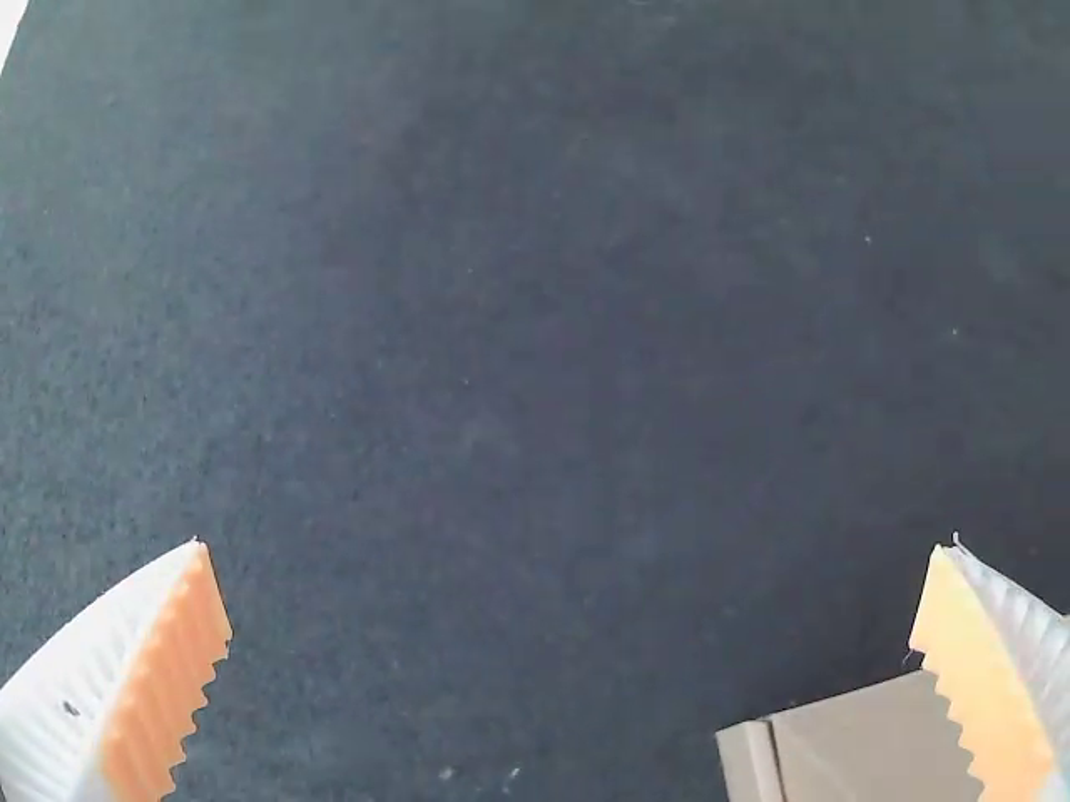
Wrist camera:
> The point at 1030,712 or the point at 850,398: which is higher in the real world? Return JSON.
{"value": "point at 1030,712"}
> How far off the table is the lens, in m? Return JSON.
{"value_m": 0.347}
